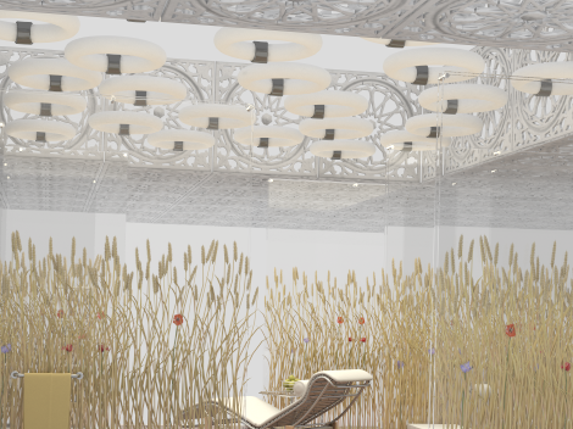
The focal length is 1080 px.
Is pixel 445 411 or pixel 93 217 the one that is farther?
pixel 93 217

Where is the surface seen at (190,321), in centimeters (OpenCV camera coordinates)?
(-61, 68, 682)

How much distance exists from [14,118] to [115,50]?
101 cm

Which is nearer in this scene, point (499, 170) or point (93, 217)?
point (499, 170)

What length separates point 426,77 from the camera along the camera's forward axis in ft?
26.6

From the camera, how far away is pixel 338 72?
492 inches

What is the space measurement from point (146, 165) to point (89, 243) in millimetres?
611

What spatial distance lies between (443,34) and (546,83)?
2.16 ft

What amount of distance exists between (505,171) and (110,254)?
97.0 inches

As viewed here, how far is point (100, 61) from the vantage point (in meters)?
7.91

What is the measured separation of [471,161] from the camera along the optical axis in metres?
5.98

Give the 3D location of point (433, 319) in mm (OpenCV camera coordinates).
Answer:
(805, 579, 5934)

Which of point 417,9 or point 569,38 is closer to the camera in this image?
point 417,9

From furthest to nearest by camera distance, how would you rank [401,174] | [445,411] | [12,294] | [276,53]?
[401,174], [276,53], [12,294], [445,411]

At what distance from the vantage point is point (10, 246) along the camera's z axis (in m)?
6.62

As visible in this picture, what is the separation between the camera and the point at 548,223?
6045mm

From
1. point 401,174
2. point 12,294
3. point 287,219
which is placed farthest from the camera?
point 287,219

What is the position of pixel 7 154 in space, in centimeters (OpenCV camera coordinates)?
(-172, -37, 666)

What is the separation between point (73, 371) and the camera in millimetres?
6635

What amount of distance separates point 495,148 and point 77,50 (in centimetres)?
304

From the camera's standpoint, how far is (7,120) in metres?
6.68

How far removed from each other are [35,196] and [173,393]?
1497 millimetres

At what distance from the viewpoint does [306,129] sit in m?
10.3
